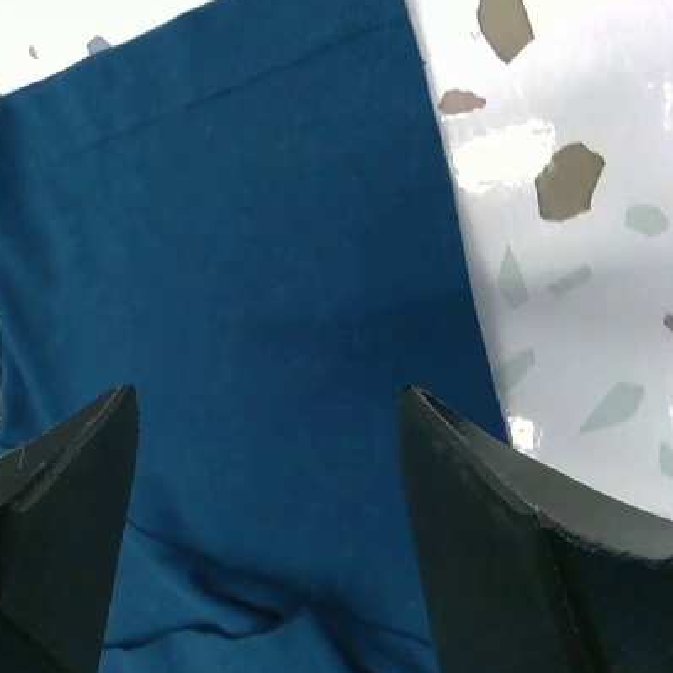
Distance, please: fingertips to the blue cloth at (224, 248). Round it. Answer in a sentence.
Measured at the fingertips, my distance to the blue cloth at (224, 248) is 3in.
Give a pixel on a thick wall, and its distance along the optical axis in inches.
No thick wall in view, so I can't say.
